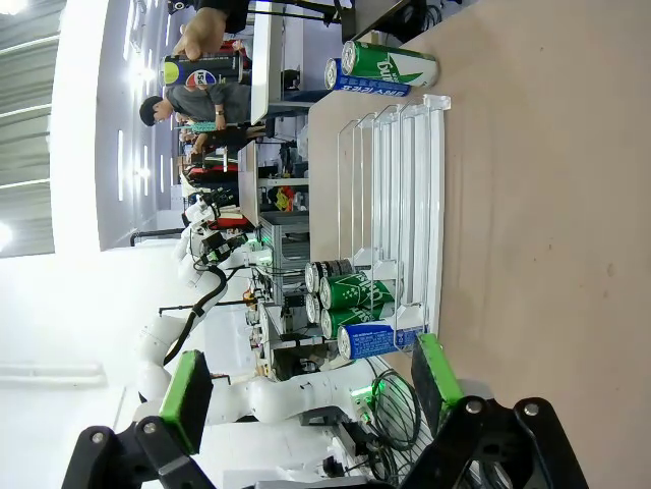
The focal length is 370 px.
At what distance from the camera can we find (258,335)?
296.8cm

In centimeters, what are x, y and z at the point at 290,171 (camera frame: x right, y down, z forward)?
(-39.4, -89.9, 403.6)

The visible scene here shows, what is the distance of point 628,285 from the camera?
0.244 metres

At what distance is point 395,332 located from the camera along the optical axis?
20.33 inches

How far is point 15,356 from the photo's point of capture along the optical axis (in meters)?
3.150

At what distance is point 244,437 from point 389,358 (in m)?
2.843

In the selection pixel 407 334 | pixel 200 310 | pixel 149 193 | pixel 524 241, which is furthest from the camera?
pixel 149 193

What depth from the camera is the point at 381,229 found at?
0.686 m

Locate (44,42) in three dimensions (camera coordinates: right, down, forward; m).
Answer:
(-2.981, -2.224, 2.610)

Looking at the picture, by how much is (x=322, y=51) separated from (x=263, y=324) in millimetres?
2687

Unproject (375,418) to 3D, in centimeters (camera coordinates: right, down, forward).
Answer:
(15.2, 50.1, 104.2)

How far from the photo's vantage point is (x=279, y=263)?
2686 millimetres

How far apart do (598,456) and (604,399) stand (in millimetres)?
64

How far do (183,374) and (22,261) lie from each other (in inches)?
172.19

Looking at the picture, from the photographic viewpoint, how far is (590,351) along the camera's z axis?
0.283 metres

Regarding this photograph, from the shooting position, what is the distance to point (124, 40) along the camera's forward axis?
346.8cm

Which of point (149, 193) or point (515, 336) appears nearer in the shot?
point (515, 336)

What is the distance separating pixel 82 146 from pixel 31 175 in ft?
2.257

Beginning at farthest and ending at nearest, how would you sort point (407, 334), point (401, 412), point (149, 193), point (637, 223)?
point (149, 193)
point (401, 412)
point (407, 334)
point (637, 223)

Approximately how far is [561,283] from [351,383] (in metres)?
0.858

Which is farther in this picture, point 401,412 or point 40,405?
point 40,405

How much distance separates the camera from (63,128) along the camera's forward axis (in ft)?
9.748

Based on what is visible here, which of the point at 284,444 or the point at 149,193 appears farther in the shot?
the point at 149,193
